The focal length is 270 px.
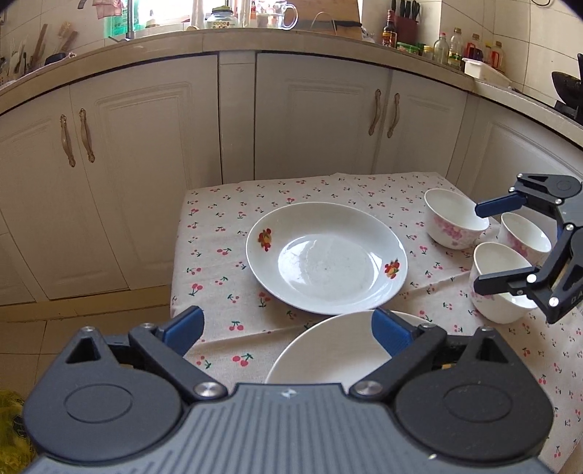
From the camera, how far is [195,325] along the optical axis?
0.123 meters

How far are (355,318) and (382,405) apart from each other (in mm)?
176

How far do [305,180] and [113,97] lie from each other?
0.484m

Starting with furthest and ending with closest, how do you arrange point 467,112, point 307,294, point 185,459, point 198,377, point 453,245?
point 467,112 > point 453,245 > point 307,294 > point 198,377 > point 185,459

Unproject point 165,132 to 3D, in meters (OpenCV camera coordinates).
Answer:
(-0.291, -0.267, 0.559)

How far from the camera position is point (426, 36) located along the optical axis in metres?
0.815

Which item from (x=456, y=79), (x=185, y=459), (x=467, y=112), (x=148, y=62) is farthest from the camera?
(x=467, y=112)

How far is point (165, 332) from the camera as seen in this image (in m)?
0.097

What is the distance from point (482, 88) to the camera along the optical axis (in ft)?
1.975

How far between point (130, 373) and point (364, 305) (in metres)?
0.221

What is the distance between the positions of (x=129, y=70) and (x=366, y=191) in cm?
57.1

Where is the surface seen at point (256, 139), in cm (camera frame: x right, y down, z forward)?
(-8.2, -26.7, 64.7)

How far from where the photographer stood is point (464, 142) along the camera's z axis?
797 millimetres

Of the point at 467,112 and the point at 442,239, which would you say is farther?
the point at 467,112

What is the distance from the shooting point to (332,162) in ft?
2.479

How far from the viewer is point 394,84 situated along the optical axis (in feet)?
2.081

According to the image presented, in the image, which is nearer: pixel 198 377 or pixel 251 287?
pixel 198 377

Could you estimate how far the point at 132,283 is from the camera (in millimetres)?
797

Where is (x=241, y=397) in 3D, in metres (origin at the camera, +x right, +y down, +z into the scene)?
(-0.010, 0.032, 0.051)

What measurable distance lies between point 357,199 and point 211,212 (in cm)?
23.6

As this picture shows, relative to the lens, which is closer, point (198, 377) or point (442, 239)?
point (198, 377)

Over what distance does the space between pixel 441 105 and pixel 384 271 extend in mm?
759

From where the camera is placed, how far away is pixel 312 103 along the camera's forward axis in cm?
62.5
